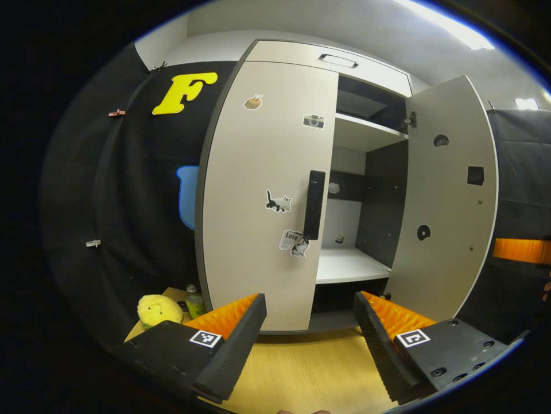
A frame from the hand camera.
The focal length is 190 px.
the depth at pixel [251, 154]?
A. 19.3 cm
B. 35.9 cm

B

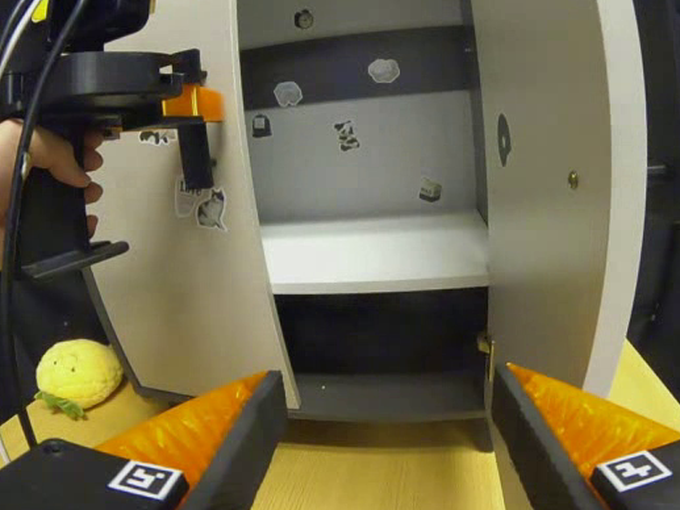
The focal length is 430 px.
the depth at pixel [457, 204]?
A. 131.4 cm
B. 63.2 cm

B

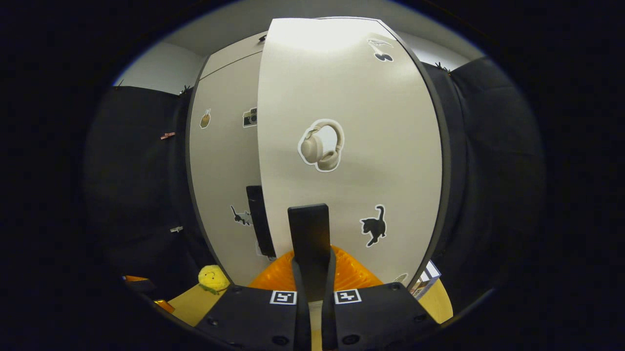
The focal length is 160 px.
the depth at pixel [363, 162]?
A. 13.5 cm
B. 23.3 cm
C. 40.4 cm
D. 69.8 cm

A

